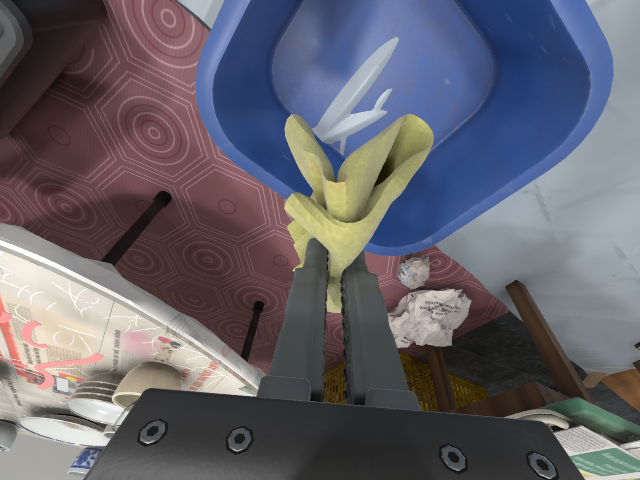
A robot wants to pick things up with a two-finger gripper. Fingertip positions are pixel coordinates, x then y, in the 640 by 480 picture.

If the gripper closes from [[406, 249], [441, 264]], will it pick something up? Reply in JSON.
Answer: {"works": false, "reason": "slips"}

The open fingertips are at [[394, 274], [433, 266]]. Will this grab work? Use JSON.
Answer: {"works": true}

